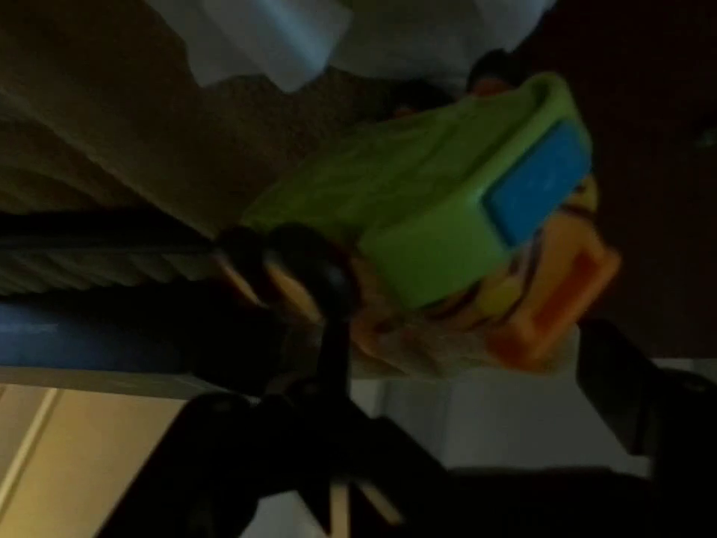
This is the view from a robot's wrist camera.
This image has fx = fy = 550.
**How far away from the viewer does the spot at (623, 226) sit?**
The camera is 26.4 cm from the spot at (623, 226).

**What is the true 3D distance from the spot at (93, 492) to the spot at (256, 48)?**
They're about 129.9 cm apart.

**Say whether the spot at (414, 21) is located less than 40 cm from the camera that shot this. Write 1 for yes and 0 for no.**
1

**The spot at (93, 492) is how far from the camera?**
The depth is 119.6 cm.

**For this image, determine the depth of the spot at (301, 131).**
It's roughly 23.9 cm from the lens.

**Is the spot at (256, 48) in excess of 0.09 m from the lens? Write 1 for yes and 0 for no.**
1

